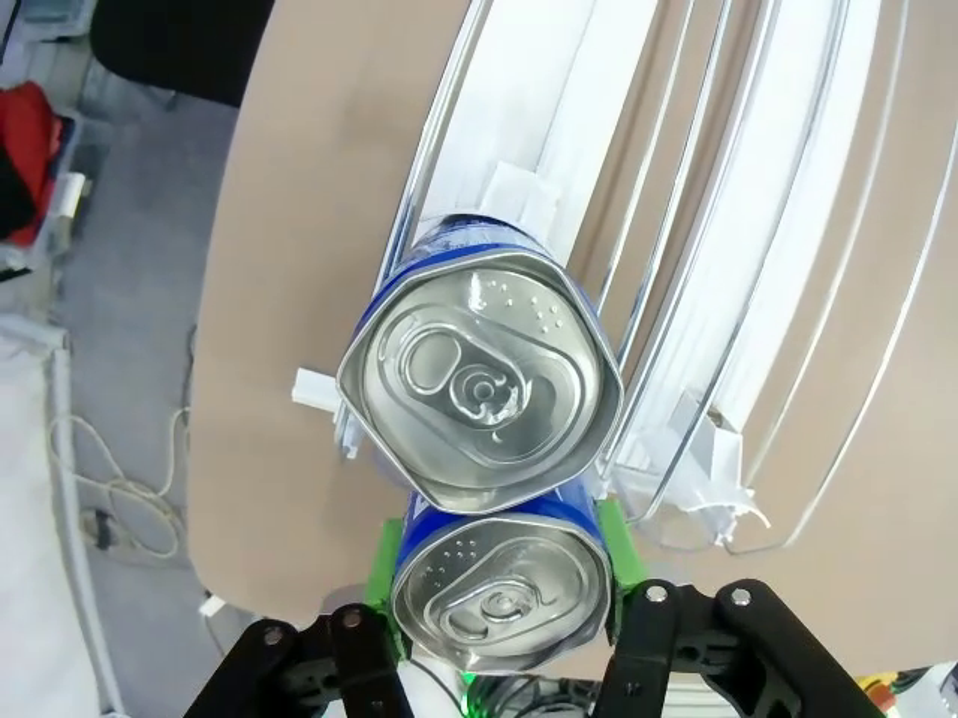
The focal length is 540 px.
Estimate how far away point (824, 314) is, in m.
0.244
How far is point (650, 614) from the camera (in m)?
0.097
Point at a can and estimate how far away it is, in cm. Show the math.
Pixel: (476, 374)
Edges: (392, 465), (574, 283)
Apparent size = sqrt((574 - 392)**2 + (465 - 283)**2) = 257 px
Physical size ~ 4.9 cm
Depth = focal length * physical size / apparent size = 540 * 4.9 / 257 = 10.3 cm
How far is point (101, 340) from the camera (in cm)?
115.6
